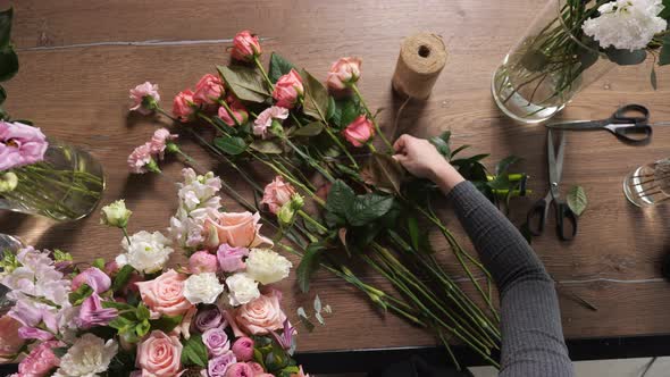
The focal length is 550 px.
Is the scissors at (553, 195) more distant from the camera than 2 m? no
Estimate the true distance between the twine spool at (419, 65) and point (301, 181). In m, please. 0.290
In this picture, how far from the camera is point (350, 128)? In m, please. 0.947
